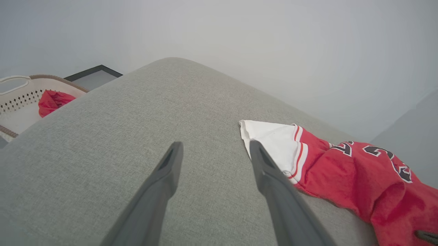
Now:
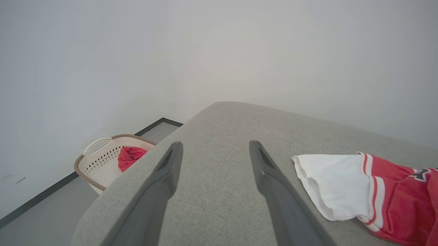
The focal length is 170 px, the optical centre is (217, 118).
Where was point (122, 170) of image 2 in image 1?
[42, 116]
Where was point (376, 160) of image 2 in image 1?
[305, 131]
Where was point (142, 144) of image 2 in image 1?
[72, 90]
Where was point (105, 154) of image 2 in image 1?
[20, 97]
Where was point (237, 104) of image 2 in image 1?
[194, 63]
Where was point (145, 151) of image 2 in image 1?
[74, 98]
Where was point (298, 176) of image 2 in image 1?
[242, 137]
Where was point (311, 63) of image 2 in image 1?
[270, 41]
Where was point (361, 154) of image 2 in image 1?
[295, 125]
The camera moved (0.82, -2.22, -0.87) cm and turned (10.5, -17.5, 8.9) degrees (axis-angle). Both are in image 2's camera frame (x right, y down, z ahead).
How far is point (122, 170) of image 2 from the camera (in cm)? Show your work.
Same point in image 1: (42, 116)
Lens distortion: too large to triangulate
Depth by eye ≈ 61.9 cm
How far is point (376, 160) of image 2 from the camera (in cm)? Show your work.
Same point in image 1: (305, 131)
Lens distortion: too large to triangulate
Depth by eye ≈ 26.6 cm
